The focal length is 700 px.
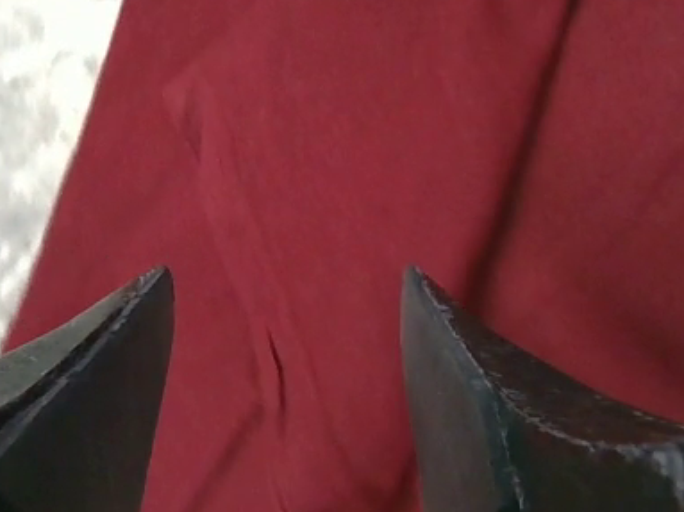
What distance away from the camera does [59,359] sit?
0.311 feet

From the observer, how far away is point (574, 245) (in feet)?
0.637

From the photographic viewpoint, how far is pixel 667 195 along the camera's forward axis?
18.0 centimetres

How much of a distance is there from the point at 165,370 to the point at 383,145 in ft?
0.349

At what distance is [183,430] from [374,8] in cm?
18.2

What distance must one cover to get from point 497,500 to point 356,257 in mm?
157

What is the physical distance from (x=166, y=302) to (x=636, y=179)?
12.3cm

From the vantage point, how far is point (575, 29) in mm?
184

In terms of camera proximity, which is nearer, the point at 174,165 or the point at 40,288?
the point at 174,165

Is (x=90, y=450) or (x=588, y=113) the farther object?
(x=588, y=113)

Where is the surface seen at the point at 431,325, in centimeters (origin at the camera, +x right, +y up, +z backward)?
(1.4, -1.1, -11.3)

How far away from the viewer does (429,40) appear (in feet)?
0.669

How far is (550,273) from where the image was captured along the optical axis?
0.651 ft

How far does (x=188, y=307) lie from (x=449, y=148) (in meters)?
0.126

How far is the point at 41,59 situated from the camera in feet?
1.010

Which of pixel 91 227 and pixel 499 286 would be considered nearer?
pixel 499 286

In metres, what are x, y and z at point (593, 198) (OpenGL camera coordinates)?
(0.067, 0.015, -0.190)

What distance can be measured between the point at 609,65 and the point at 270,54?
109 mm

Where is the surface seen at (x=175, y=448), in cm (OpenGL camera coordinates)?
(-6.9, -7.9, -29.3)

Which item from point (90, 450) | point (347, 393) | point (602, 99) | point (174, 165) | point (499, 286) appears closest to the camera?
point (90, 450)

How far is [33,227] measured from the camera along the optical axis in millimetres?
327

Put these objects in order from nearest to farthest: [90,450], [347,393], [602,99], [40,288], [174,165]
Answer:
[90,450]
[602,99]
[347,393]
[174,165]
[40,288]

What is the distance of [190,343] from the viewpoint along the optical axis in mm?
278
